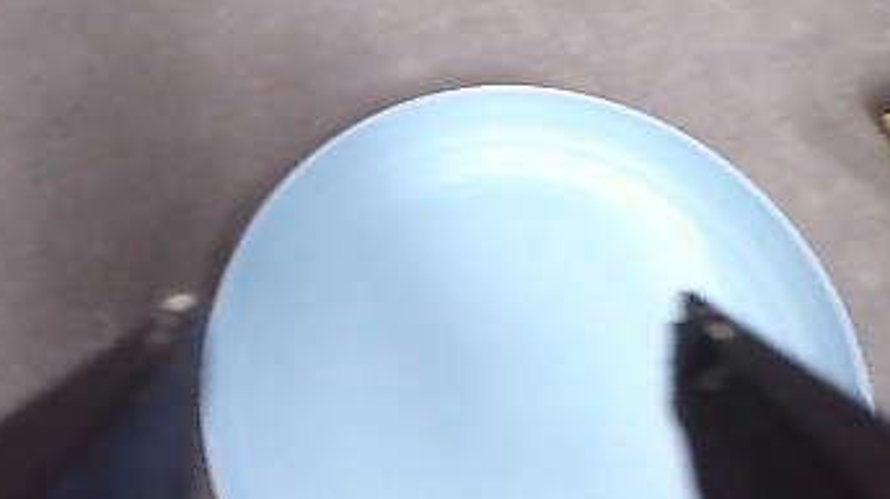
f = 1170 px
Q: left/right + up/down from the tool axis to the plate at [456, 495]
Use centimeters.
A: right 0.5 cm, down 16.4 cm
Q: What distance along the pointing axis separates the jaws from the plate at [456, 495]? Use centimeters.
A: 17.4 cm
